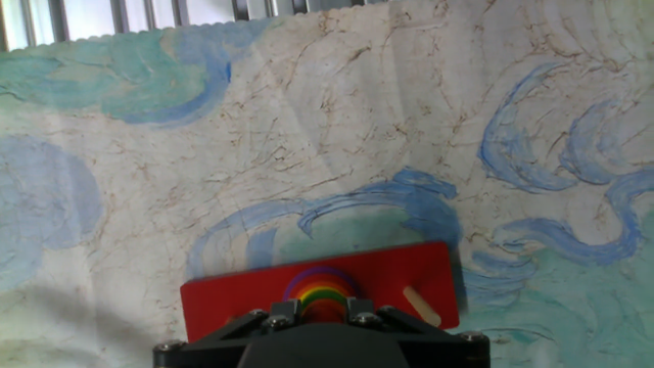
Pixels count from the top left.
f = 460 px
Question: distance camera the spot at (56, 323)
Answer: About 30.4 cm.

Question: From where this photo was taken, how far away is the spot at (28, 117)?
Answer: About 30.3 cm.

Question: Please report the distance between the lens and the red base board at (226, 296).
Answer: About 30.3 cm.

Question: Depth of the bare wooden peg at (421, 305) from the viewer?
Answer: About 27.5 cm.

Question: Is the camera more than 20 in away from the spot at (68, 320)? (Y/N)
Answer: N.

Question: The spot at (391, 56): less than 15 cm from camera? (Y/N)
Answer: N.

